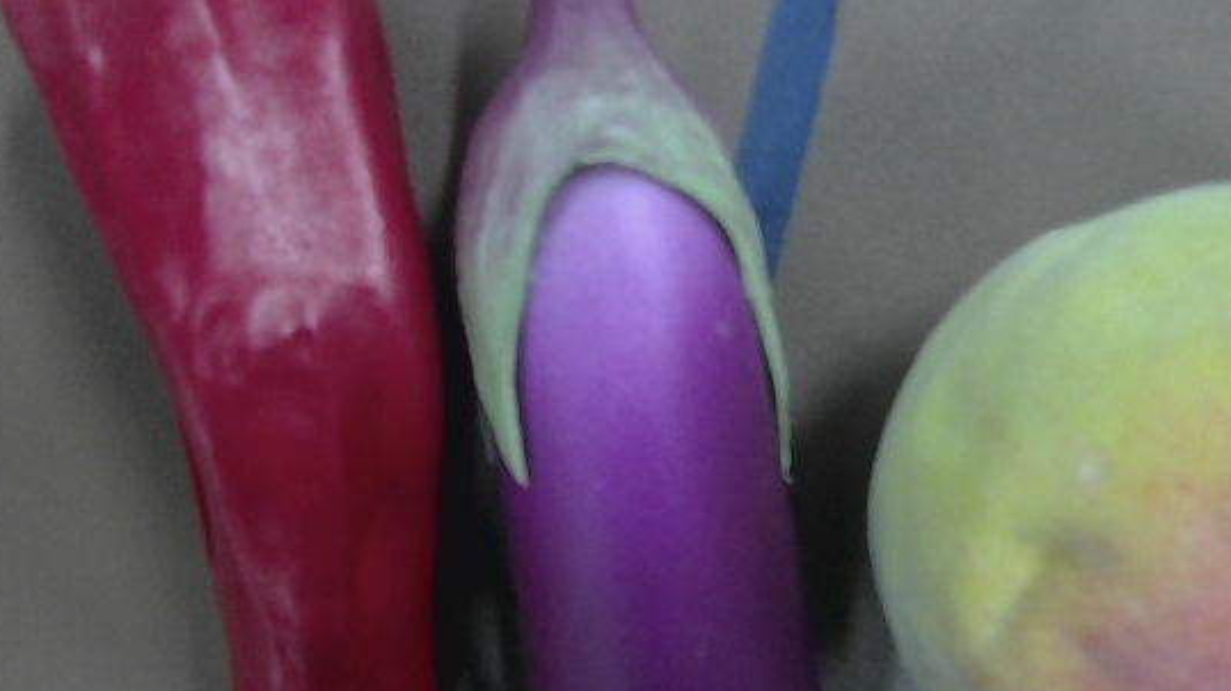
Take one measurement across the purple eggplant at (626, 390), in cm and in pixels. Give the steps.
Physical size: about 3.5 cm
Edge pixels: (486, 413), (780, 365)
Size in the image = sqrt((780 - 486)^2 + (413 - 365)^2) = 298 px
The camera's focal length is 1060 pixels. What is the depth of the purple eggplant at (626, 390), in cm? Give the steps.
Depth = focal length * physical size / size in the image = 1060 * 3.5 / 298 = 12.4 cm
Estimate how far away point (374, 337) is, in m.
0.126
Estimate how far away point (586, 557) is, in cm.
11.7
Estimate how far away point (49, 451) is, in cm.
15.8
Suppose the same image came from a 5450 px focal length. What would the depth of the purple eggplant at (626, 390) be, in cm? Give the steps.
Depth = focal length * physical size / size in the image = 5450 * 3.5 / 298 = 64.0 cm
